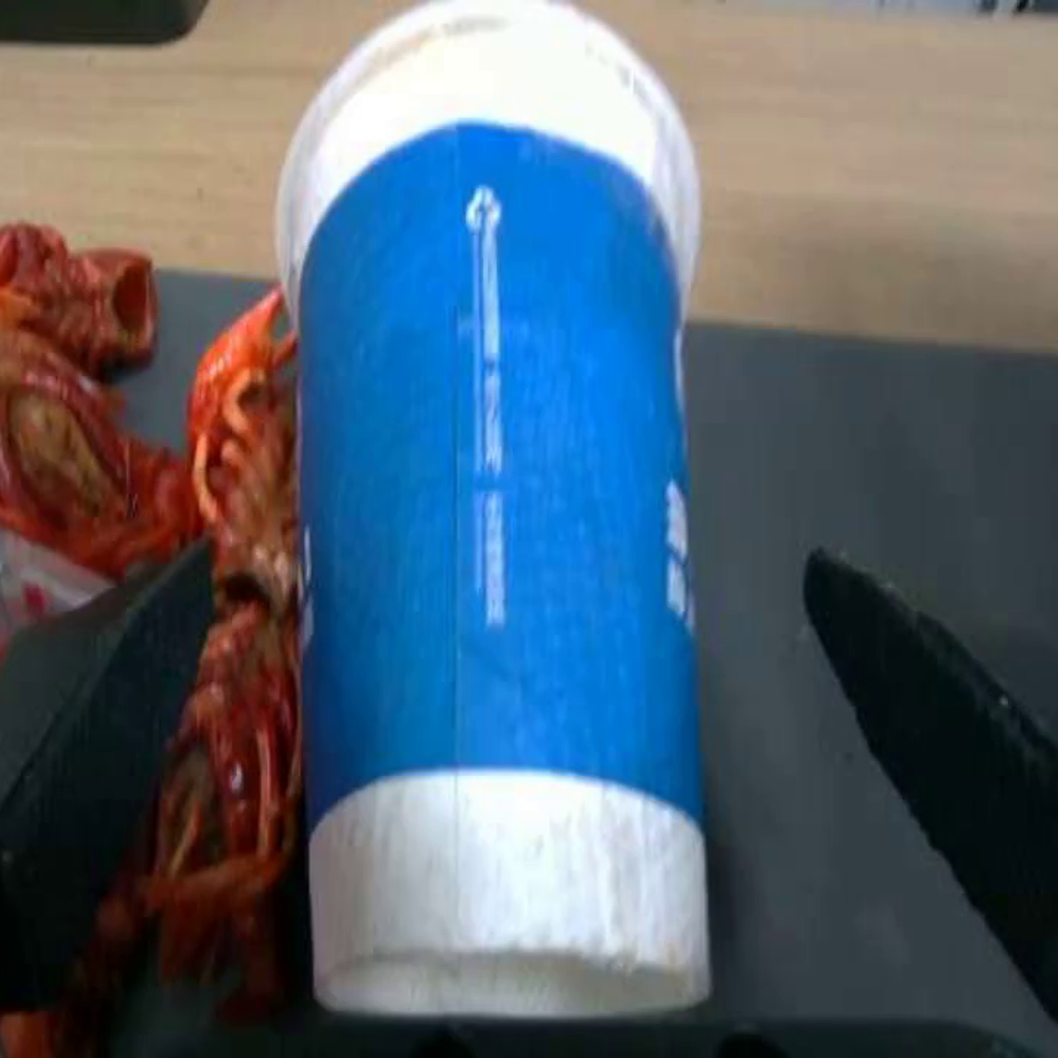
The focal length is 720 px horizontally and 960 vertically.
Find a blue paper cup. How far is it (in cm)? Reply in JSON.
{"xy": [494, 484], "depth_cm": 9.9}
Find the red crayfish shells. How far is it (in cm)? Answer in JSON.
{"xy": [2, 398], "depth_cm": 16.4}
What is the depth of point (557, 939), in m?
0.081
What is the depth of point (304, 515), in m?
0.122
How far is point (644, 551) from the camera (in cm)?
10.0
